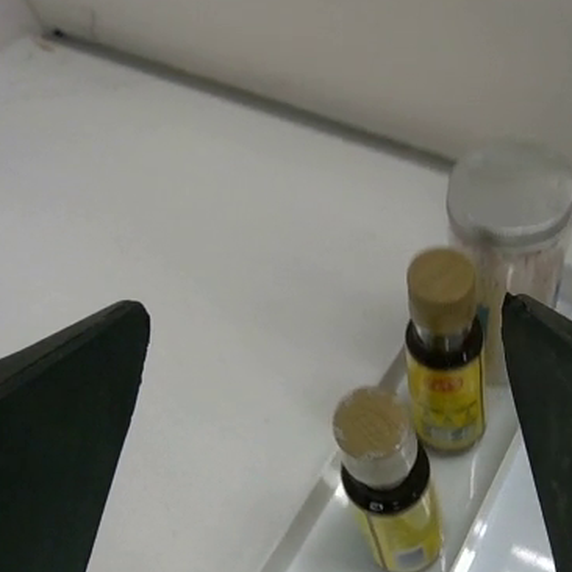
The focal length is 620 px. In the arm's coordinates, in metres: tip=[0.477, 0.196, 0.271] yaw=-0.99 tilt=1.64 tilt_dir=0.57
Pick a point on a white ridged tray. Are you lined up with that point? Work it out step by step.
White ridged tray: at (496, 558)
Going straight down, the gripper lands at: (366, 483)
Error right in the picture: about 0.054 m
Error up in the picture: about 0.008 m (measured in the arm's xy plane; from this camera angle, the point appears below the landing spot)
Picture right, in the arm's axes = (cos(yaw), sin(yaw)) = (cos(-0.99), sin(-0.99)) = (0.549, -0.836)
Picture up, in the arm's axes = (-sin(yaw), cos(yaw)) = (0.836, 0.549)
Move = error right * picture right + error up * picture up = 0.054 * (0.549, -0.836) + 0.008 * (0.836, 0.549) = (0.036, -0.041) m
New position = tip + move = (0.477, 0.196) + (0.036, -0.041) = (0.513, 0.155) m
Length of the move = sqrt(0.036^2 + (-0.041)^2) = 0.055 m
Lined up (within 0.02 m)? 0.055 >= 0.02, so no
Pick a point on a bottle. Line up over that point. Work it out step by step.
Bottle: at (444, 332)
Going straight down, the gripper lands at: (366, 483)
Error right in the picture: about 0.036 m
Error up in the picture: about 0.062 m
Picture right, in the arm's axes = (cos(yaw), sin(yaw)) = (cos(-0.99), sin(-0.99)) = (0.549, -0.836)
Picture up, in the arm's axes = (-sin(yaw), cos(yaw)) = (0.836, 0.549)
Move = error right * picture right + error up * picture up = 0.036 * (0.549, -0.836) + 0.062 * (0.836, 0.549) = (0.072, 0.004) m
New position = tip + move = (0.477, 0.196) + (0.072, 0.004) = (0.549, 0.200) m
Length of the move = sqrt(0.072^2 + 0.004^2) = 0.072 m
Lined up before the move (within 0.02 m)? 0.072 >= 0.02, so no
